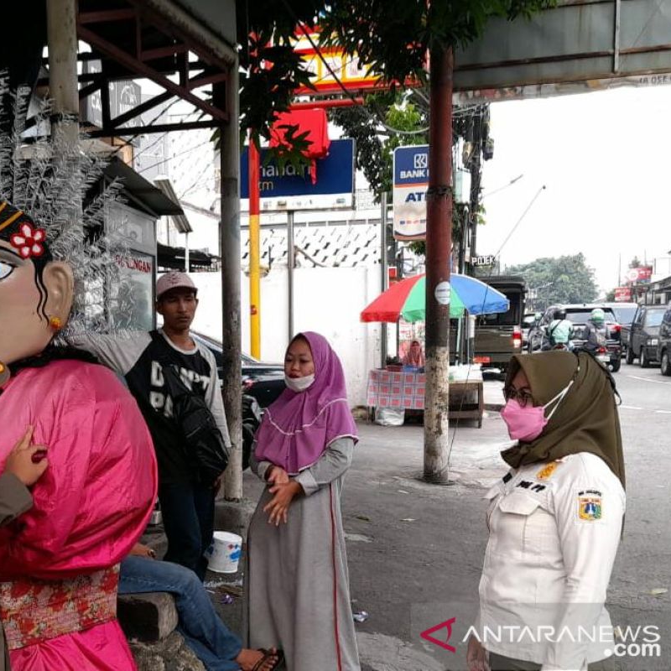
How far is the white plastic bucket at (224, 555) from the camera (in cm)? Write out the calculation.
Edge pixels: (224, 531), (224, 574)
Physical span ≈ 27.5 cm
Span in pixels = 574 - 531 = 43 px
Focal length ≈ 640 px
Depth = focal length · physical span / span in pixels = 640 · 27.5 / 43 = 409.3 cm
